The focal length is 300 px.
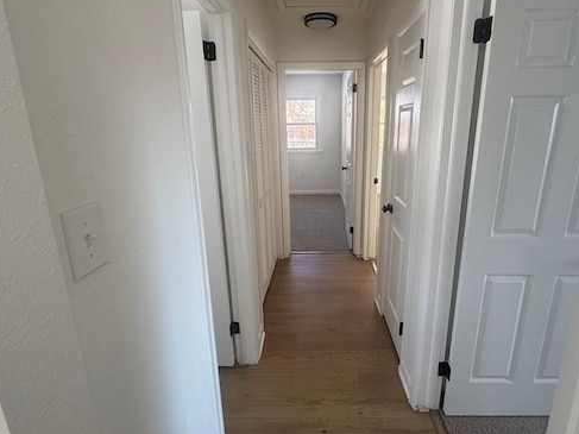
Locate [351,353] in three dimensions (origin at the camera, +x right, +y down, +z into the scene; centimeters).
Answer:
(42, 89, 198)

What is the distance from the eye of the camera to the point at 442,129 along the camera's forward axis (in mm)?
1146

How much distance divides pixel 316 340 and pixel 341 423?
60cm

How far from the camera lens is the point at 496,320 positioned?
1.34 m

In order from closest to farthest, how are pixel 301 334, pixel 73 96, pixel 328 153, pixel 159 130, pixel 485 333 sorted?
pixel 73 96 → pixel 159 130 → pixel 485 333 → pixel 301 334 → pixel 328 153

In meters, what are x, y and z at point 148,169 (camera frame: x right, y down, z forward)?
(-0.35, -0.13, 0.78)

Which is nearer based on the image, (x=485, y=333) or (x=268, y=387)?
(x=485, y=333)

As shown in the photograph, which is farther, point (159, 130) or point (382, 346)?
point (382, 346)

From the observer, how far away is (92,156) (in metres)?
0.60

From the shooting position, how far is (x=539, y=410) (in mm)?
1447

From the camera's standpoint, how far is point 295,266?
3188 mm

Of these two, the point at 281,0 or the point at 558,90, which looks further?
the point at 281,0

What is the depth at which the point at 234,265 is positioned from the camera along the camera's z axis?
1.73 meters

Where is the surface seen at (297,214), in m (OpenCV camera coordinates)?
(0.17, -0.06, 4.95)

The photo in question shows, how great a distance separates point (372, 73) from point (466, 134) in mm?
1732

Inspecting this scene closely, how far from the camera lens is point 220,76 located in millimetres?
1442

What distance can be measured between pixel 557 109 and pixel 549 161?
19 cm

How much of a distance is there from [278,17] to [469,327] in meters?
2.78

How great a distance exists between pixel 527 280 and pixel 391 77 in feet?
4.69

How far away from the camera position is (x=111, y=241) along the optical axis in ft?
2.17

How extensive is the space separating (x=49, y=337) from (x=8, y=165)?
24 cm

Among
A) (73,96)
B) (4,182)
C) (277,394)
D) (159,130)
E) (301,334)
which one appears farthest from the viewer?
(301,334)

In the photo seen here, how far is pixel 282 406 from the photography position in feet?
5.48
